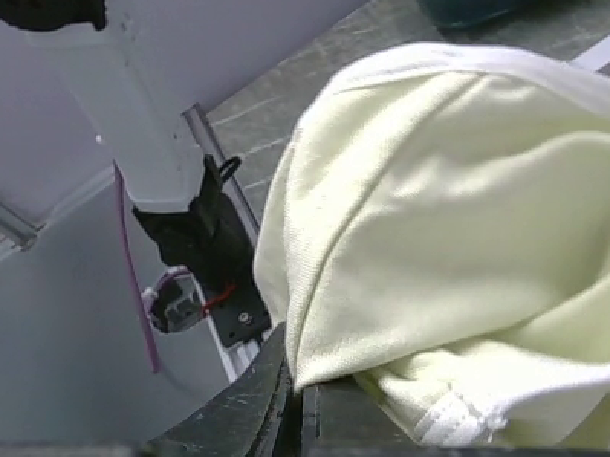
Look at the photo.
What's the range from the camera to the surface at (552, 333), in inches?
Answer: 4.7 in
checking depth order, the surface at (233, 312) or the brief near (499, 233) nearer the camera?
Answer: the brief near (499, 233)
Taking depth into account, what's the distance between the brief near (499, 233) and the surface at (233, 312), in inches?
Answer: 20.3 in
